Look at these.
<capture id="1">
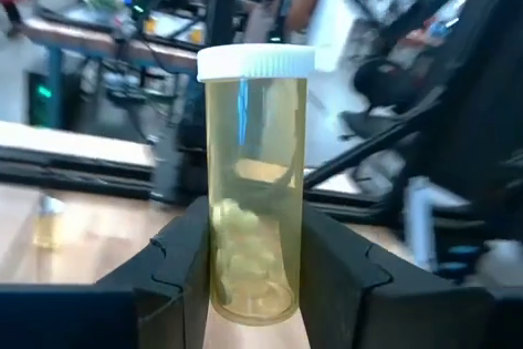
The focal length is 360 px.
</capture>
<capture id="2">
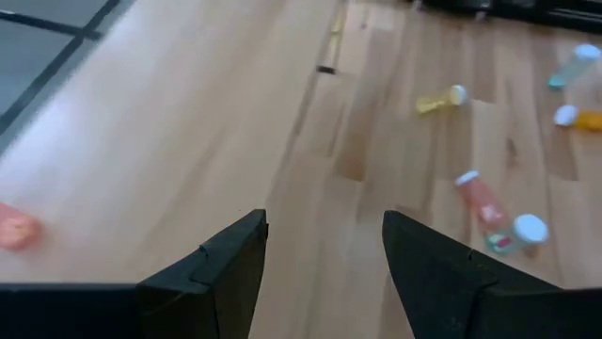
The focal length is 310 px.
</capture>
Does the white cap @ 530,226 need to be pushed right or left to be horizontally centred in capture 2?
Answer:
Left
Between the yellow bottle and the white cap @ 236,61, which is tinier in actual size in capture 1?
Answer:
The white cap
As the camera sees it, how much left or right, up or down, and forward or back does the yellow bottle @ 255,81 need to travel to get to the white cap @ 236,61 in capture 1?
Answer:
0.4 centimeters to the left, 0.4 centimeters up, 0.1 centimeters back
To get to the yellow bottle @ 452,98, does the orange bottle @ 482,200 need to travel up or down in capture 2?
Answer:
Up
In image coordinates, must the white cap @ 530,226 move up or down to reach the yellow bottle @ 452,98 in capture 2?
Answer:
Up
